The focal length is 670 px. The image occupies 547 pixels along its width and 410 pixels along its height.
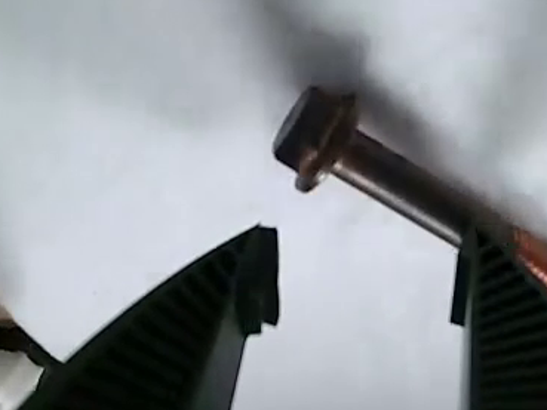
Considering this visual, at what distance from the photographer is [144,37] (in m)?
0.14

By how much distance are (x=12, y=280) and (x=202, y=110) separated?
99 millimetres

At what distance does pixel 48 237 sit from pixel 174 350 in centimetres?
10.2

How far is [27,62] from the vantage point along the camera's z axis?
0.15 meters

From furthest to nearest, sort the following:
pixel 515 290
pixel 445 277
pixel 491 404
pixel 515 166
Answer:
pixel 445 277, pixel 515 166, pixel 515 290, pixel 491 404

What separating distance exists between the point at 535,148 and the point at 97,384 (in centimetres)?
8.8

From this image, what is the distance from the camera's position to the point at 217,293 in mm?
114

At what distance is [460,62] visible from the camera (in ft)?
0.40

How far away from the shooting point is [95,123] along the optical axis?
0.16 metres

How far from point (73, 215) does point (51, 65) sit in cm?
4.5

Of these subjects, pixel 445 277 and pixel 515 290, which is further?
pixel 445 277

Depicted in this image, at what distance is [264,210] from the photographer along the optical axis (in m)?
0.16

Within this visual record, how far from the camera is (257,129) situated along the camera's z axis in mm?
145

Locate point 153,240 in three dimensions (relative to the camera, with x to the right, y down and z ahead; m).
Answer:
(-0.031, 0.009, 0.177)

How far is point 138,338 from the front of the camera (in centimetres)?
10.3

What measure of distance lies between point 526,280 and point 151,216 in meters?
0.10

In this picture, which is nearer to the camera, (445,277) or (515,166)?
(515,166)

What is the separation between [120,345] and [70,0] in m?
0.08

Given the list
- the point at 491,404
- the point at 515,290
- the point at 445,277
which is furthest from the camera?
the point at 445,277

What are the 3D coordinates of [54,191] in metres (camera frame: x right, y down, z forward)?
(-0.057, -0.004, 0.177)

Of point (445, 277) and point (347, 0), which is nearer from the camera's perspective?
point (347, 0)

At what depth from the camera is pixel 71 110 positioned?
15.8 cm

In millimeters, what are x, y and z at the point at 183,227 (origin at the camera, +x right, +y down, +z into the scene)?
(-23, 5, 171)
